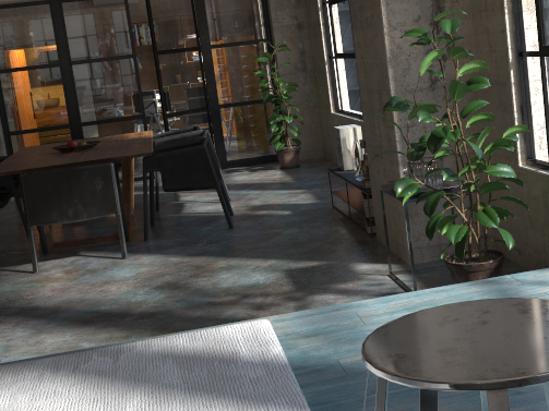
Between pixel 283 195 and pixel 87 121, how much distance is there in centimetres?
361

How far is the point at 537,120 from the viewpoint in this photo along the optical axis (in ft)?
17.4

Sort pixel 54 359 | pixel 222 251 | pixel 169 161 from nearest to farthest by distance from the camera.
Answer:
pixel 54 359, pixel 222 251, pixel 169 161

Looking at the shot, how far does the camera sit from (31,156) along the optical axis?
886 cm

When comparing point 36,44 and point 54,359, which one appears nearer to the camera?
point 54,359

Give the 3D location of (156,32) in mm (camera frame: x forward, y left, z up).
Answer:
(11651, 1390, 2063)

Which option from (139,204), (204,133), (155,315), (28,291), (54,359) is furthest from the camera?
(139,204)

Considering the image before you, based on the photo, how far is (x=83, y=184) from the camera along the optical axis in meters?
7.55

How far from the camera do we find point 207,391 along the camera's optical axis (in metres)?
2.99

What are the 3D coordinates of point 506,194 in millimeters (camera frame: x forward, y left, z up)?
(5787, -1412, 66)

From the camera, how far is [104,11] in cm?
1203

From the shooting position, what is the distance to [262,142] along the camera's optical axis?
1251 centimetres

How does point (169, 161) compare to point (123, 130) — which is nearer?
point (169, 161)

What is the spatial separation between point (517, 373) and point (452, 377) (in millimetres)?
101

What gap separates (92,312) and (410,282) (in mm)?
1961

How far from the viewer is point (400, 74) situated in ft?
19.5

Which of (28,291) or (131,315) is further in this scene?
(28,291)

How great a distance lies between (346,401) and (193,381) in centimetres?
58

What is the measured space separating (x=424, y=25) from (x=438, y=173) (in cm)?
109

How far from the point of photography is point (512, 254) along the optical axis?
230 inches

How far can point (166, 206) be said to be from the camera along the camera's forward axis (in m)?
9.96

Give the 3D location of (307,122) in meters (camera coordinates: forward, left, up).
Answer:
(12.30, -0.42, 1.05)

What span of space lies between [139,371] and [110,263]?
4268 millimetres
